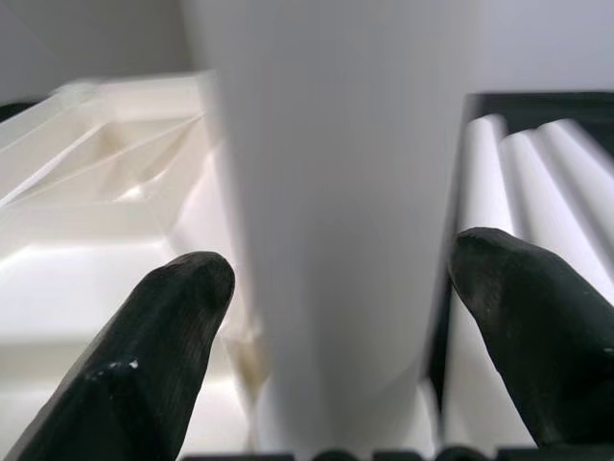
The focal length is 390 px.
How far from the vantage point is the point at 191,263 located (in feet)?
0.28

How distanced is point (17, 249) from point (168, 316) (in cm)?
25.2

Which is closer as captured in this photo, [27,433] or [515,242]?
[27,433]

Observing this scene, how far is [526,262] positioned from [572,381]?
22 mm

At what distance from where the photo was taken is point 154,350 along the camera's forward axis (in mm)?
63

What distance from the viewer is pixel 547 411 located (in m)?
0.07

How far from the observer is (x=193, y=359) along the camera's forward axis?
76 millimetres

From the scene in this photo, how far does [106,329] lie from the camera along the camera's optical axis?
65mm

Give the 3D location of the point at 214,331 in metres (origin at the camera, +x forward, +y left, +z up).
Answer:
(0.094, 0.022, -0.026)

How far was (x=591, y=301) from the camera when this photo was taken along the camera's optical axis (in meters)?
0.06

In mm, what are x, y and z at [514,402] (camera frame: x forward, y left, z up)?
(74, -40, -34)

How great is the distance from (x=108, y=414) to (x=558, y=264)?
80 mm

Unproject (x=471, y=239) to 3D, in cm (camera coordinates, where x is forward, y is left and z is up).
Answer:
(9.1, -3.9, -0.3)

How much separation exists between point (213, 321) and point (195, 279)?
0.01m

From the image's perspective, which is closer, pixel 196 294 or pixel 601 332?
pixel 601 332

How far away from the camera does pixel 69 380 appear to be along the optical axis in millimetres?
58

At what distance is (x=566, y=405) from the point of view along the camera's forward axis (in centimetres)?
6.1

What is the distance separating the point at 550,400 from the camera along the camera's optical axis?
64mm

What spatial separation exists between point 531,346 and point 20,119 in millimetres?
454
